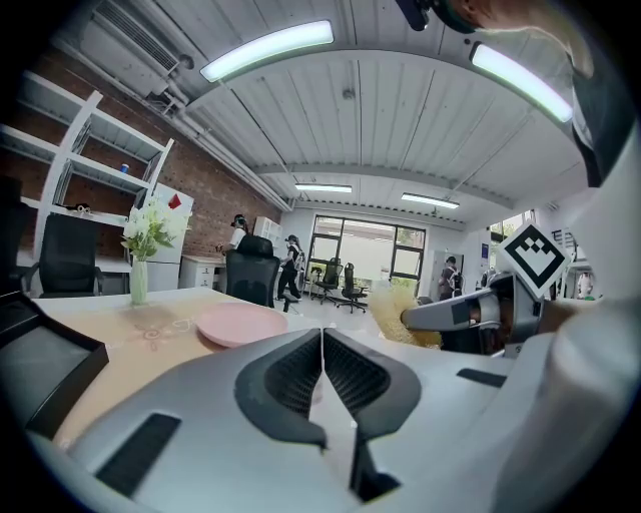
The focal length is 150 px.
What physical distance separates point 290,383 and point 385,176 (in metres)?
3.006

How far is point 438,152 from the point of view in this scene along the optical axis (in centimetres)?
166.4

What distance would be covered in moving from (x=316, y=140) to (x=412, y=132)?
1419 millimetres

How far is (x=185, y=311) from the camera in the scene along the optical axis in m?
0.351

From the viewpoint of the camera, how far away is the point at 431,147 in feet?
5.358

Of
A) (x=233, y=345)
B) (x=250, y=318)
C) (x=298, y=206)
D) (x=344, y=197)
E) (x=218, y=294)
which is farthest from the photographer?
(x=298, y=206)

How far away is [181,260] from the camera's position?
6.123 feet

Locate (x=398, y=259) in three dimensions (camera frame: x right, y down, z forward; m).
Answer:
(2.289, 0.102, 4.151)

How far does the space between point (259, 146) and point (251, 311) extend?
3.021m

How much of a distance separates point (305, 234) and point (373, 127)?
11.017 ft

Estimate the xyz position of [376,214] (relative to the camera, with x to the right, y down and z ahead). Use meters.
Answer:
(1.639, -1.192, 4.201)

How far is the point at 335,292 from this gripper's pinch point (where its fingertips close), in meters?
4.023

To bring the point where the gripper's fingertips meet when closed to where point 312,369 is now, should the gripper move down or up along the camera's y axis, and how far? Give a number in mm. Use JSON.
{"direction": "down", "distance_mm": 27}

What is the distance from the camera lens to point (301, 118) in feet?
5.464

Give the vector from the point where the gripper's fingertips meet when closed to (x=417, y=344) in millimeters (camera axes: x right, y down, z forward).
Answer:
(102, 48, 30)

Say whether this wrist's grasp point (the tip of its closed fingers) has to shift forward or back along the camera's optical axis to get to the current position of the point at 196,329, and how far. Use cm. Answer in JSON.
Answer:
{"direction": "forward", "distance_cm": 18.1}

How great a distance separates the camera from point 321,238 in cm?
461.0

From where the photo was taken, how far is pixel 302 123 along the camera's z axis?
175.2 centimetres

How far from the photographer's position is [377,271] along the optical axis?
4202mm

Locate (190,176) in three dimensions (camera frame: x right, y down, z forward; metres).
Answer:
(-2.059, -1.257, 1.811)

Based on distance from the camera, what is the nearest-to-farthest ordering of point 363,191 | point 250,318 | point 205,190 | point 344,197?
point 250,318 < point 205,190 < point 363,191 < point 344,197

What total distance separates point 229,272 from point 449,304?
4.727 ft

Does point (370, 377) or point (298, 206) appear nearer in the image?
point (370, 377)

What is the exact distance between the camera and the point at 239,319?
1.334ft

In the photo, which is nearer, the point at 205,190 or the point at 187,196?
the point at 187,196

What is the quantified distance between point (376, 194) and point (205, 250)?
3.946 m

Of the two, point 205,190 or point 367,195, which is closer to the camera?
point 205,190
